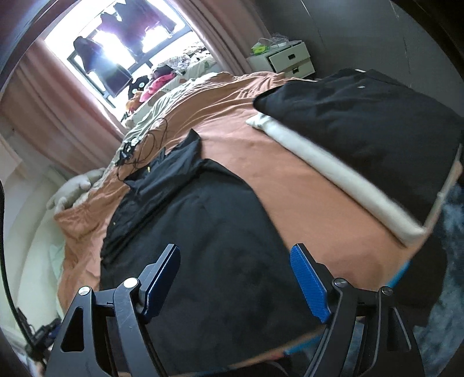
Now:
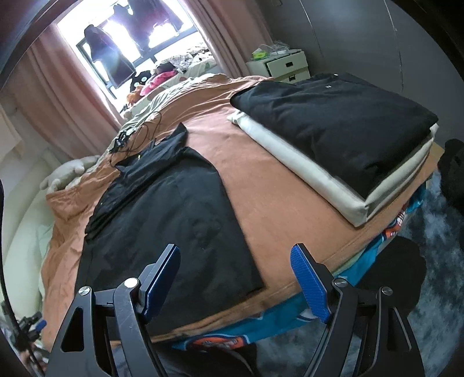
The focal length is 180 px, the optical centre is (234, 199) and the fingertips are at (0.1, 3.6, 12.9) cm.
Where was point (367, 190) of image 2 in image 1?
[425, 214]
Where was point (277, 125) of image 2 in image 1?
[326, 138]
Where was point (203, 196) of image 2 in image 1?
[240, 220]
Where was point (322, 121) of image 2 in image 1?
[379, 135]
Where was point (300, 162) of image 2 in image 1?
[353, 181]
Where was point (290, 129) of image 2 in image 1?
[342, 144]
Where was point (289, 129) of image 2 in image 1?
[342, 144]
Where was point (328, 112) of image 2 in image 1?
[381, 123]
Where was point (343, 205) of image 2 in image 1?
[403, 231]
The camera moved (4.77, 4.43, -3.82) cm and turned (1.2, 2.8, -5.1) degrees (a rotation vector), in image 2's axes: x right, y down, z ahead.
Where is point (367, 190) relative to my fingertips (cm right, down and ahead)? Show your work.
Same point in image 1: (425, 214)
Lens distortion: too large to triangulate
Depth by eye ~ 13.6 cm
Right of the camera ~ 12.7 cm
Down from the camera ~ -0.8 cm
From the fingertips = (right, down, depth) - fingertips = (12.7, -0.8, 13.6) - (0.1, 3.6, 12.9) = (12.6, -4.4, 0.7) cm
Would closing now pinch that exact spot? no
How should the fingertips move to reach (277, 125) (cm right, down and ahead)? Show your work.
Same point in image 1: (326, 138)
Lens distortion: too large to triangulate
Depth by eye ~ 23.2 cm
Right of the camera ~ 6.2 cm
Down from the camera ~ -10.3 cm
From the fingertips = (right, down, depth) - fingertips = (6.2, -10.3, 23.2) - (0.1, 3.6, 12.9) = (6.1, -13.9, 10.3) cm
Would closing now pinch that exact spot? no
